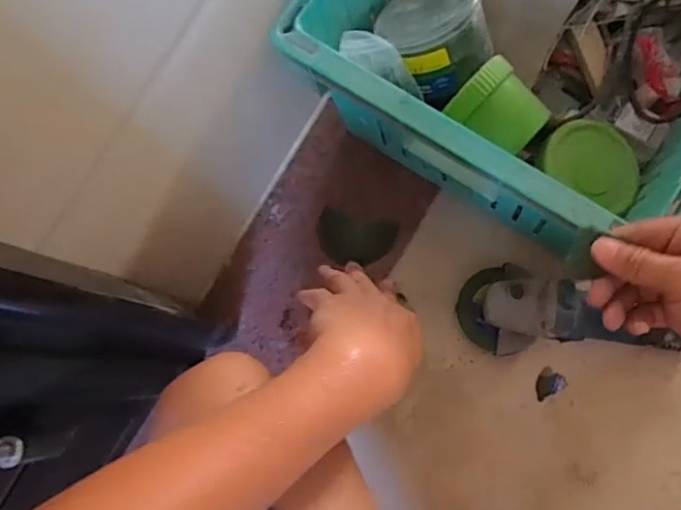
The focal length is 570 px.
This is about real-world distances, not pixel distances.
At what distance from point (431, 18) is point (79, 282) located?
1.408ft

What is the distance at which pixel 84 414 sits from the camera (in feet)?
1.86

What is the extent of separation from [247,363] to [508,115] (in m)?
0.38

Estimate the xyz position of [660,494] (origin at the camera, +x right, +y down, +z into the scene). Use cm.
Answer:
(39.2, 29.3, 63.5)

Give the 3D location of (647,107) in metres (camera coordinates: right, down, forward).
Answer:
(0.385, -0.183, 0.694)

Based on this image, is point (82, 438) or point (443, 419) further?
point (443, 419)

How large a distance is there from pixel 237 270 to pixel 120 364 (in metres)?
0.22

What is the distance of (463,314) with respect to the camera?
684 millimetres

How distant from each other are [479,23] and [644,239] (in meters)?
0.34

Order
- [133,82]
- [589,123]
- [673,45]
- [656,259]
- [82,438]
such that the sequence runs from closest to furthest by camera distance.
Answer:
[656,259] < [133,82] < [82,438] < [589,123] < [673,45]

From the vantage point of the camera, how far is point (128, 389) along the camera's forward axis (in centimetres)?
60.1

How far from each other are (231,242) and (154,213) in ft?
0.54

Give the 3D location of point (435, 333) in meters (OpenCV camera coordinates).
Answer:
(0.122, 0.101, 0.706)

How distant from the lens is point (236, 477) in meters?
0.30

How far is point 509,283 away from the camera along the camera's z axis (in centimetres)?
63.7

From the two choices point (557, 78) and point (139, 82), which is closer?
point (139, 82)

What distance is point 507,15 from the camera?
686mm

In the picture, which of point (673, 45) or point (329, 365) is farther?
point (673, 45)

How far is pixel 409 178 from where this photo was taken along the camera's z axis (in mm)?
761

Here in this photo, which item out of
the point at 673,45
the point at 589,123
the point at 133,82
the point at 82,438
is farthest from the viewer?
the point at 673,45

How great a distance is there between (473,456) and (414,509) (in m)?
0.10

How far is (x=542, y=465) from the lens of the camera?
2.185 feet

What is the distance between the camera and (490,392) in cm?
68.9
